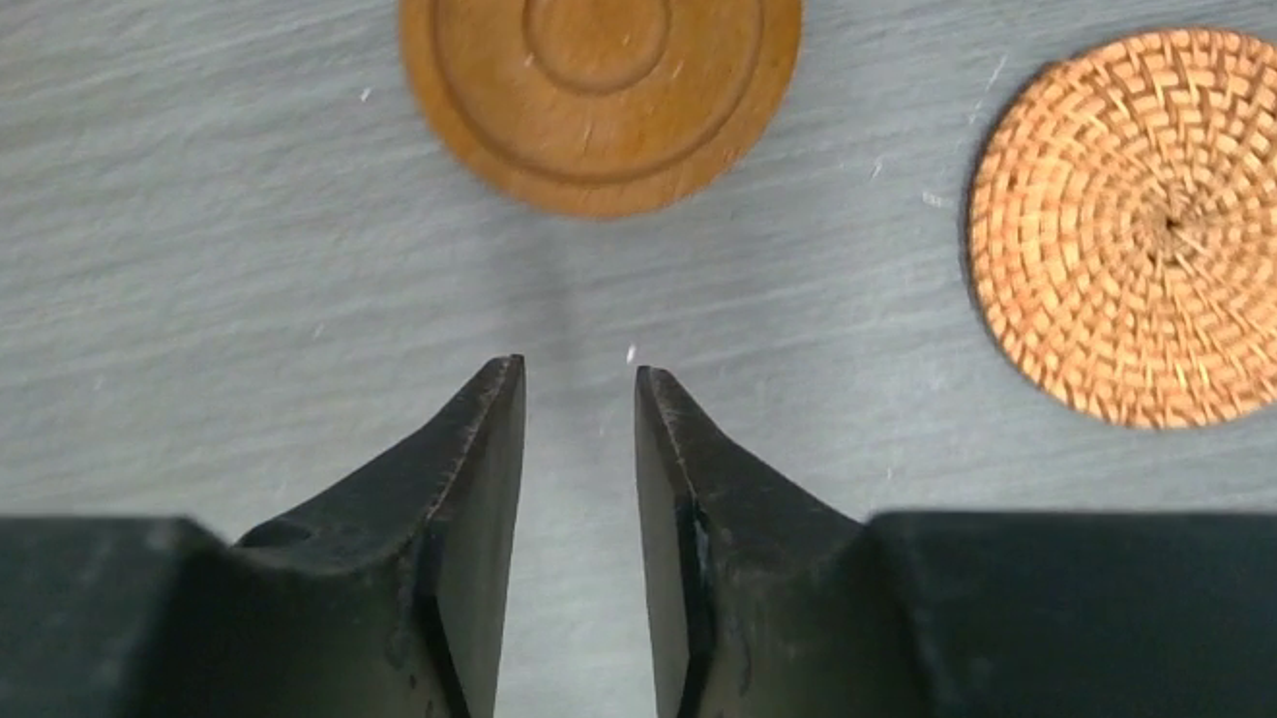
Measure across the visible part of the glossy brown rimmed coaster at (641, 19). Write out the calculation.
Physical span ~ 10.9 cm
Edge pixels: (401, 19), (800, 19)
Span in the image = 800 - 401 = 399 px
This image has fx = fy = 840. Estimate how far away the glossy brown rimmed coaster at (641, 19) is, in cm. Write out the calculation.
Depth = focal length * physical span / span in the image = 840 * 10.9 / 399 = 22.9 cm
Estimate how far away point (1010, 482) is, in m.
0.237
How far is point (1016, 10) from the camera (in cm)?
22.8
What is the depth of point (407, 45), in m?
0.232
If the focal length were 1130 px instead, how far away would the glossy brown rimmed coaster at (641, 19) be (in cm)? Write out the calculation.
Depth = focal length * physical span / span in the image = 1130 * 10.9 / 399 = 30.9 cm
